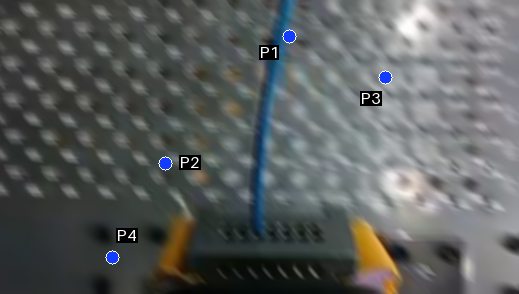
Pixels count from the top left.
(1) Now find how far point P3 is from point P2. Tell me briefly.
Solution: ~0.137 meters
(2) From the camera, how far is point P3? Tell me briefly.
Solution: 0.274 meters or so.
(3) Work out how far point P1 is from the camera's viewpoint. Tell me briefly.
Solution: Its depth is about 0.272 meters.
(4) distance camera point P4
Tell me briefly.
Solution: Point P4 sits about 0.270 meters away.
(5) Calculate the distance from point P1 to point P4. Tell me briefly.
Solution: Close to 0.162 meters.
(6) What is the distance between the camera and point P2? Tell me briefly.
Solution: That's 0.271 meters.
